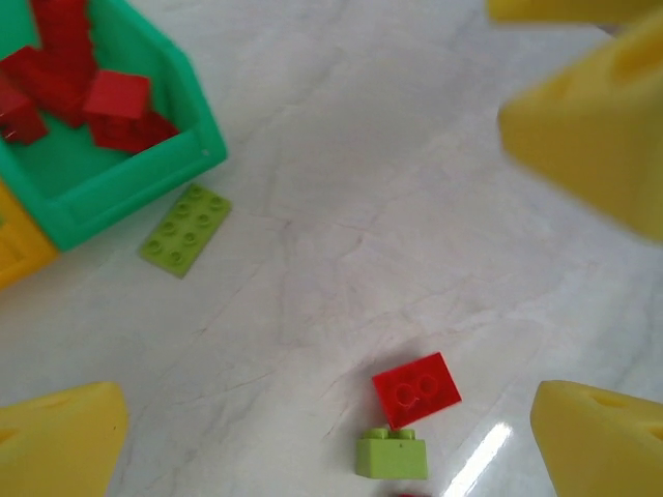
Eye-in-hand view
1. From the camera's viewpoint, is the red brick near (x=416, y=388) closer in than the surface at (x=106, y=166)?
yes
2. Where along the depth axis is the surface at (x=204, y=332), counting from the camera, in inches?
10.0 inches
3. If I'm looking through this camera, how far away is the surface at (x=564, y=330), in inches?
11.9 inches
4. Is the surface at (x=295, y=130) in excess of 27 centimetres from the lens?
yes
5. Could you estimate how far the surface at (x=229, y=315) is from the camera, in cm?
26.2 centimetres
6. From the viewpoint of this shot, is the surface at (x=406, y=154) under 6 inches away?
no
